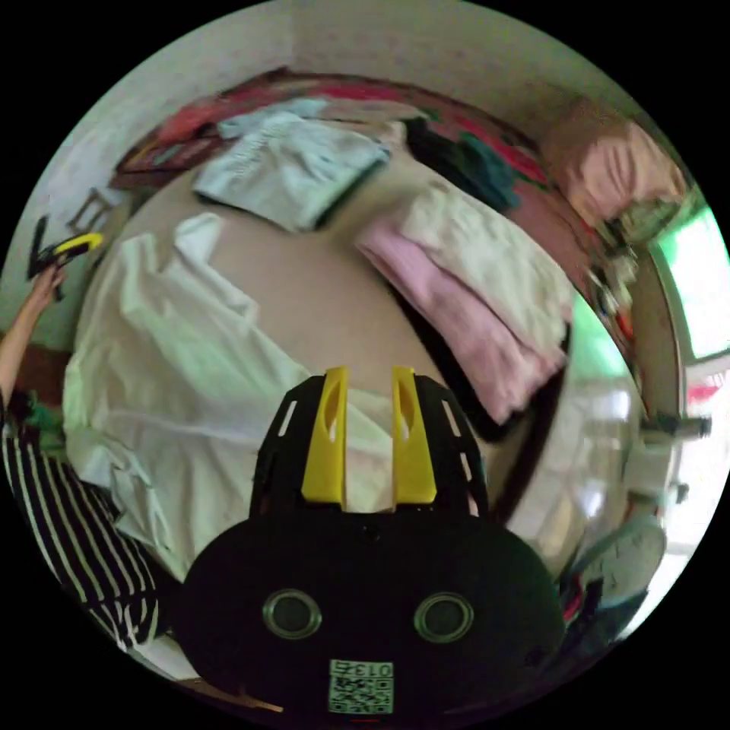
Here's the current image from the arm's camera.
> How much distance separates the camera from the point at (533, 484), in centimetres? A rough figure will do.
25 cm
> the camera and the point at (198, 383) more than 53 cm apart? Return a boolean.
false
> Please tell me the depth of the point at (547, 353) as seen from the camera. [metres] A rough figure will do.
0.26 m
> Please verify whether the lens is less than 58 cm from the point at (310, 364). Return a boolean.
true
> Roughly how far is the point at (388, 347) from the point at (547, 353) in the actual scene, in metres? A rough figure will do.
0.26 m
